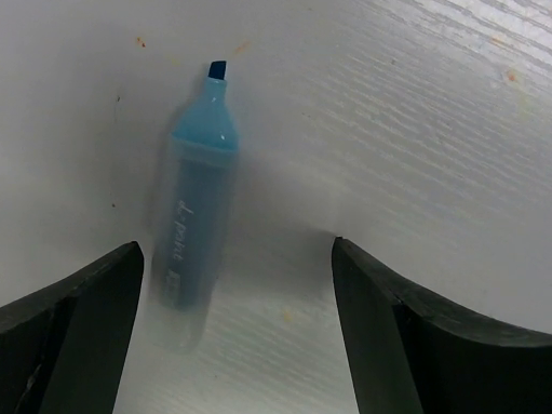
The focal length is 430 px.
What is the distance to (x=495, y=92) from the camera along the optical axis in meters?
0.14

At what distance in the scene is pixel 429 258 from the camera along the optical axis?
153 millimetres

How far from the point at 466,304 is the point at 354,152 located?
0.227 ft

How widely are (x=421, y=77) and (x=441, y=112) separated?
0.51 inches

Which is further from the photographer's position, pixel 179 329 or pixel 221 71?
pixel 179 329

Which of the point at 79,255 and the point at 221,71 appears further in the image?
the point at 79,255

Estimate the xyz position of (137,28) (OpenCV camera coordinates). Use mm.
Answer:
(-44, -57, 132)

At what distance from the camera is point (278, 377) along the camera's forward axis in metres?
0.17

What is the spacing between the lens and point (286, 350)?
16.7 cm

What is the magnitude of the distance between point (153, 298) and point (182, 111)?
70mm

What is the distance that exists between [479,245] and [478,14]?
0.245 ft

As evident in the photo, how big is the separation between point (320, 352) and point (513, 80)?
0.377ft

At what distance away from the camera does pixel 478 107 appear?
0.14 metres

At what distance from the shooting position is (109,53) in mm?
134

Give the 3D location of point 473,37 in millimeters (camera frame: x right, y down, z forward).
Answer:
(59, -51, 130)

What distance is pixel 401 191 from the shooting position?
14.5cm

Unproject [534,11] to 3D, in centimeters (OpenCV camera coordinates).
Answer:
(7.6, -5.7, 12.7)

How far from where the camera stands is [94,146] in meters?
0.14

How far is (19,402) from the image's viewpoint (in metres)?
0.07

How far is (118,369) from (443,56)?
0.438ft

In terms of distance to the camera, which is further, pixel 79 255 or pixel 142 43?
pixel 79 255
